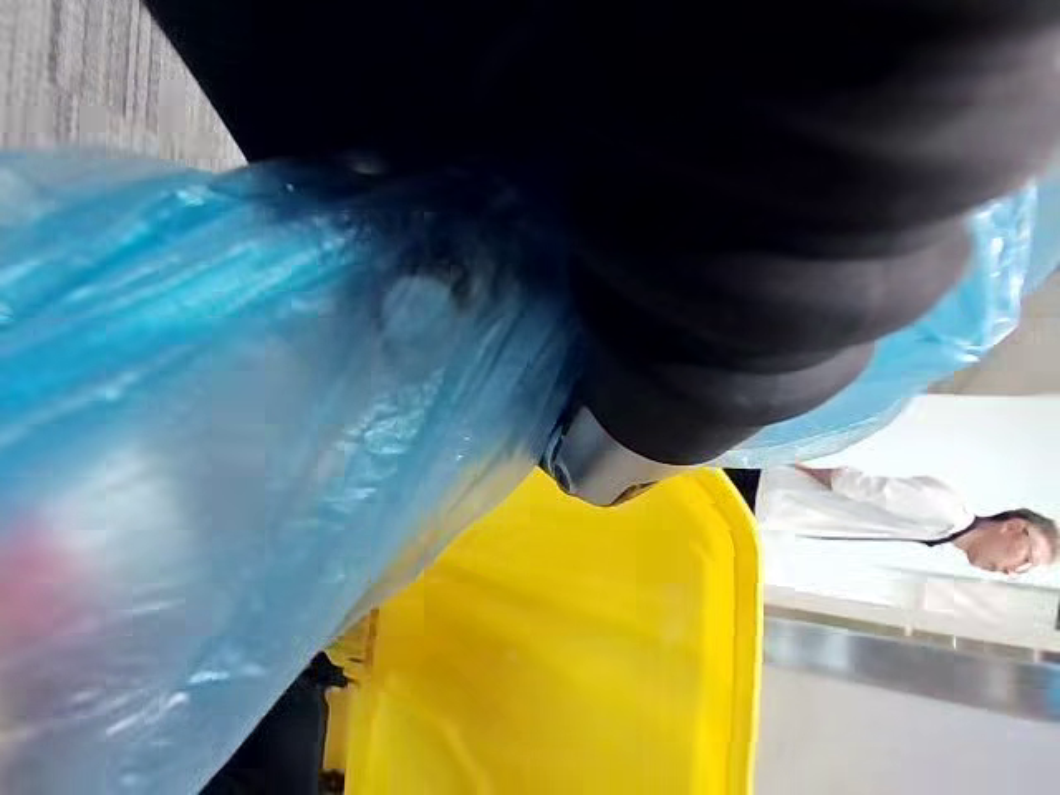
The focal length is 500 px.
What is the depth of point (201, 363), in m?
0.065
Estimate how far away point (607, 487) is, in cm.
9.7
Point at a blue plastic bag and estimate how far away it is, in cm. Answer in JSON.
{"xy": [277, 373], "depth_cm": 7.0}
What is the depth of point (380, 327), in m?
0.073
